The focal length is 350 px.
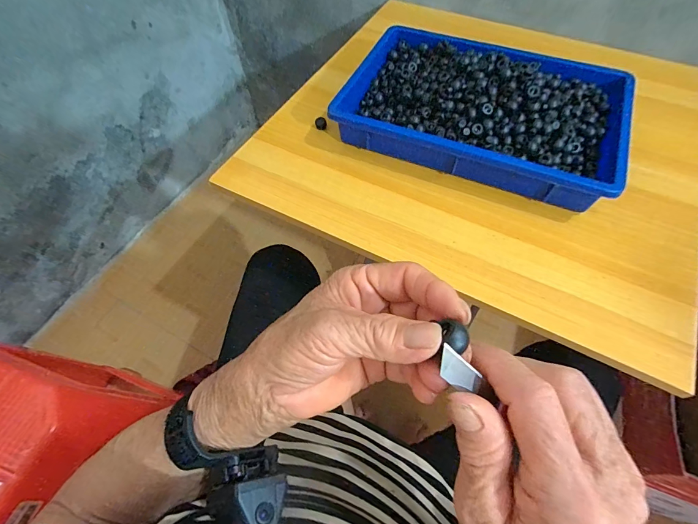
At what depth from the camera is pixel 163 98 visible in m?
0.950

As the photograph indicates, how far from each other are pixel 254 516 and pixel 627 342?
1.250 ft

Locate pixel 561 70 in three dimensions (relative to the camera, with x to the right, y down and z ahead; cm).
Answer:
(31.1, -27.9, 51.2)

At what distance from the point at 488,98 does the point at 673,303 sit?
0.319 meters

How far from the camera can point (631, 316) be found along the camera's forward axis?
37.3 centimetres

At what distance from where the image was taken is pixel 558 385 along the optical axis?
0.499 feet

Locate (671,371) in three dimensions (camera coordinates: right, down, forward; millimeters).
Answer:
(317, 108, 345)

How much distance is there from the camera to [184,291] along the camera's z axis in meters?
0.984

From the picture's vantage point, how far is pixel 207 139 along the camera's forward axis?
1165mm

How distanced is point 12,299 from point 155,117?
57.8cm

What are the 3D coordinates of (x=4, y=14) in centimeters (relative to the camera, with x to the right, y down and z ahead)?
(-62.2, -44.6, 63.3)

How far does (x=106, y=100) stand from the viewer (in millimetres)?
835

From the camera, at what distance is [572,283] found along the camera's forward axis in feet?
1.296

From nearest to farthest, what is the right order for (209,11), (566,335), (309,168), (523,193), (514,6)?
1. (566,335)
2. (523,193)
3. (309,168)
4. (514,6)
5. (209,11)

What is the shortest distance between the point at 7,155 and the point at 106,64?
28.9 centimetres

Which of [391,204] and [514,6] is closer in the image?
[391,204]

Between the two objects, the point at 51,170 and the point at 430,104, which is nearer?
the point at 430,104

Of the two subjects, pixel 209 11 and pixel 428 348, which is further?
pixel 209 11

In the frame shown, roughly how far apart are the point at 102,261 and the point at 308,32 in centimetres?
85.6

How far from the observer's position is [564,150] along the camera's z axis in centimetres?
44.0

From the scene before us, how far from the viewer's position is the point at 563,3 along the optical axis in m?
0.621

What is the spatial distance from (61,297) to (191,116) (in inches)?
24.59

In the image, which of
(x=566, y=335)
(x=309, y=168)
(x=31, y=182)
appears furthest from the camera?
(x=31, y=182)
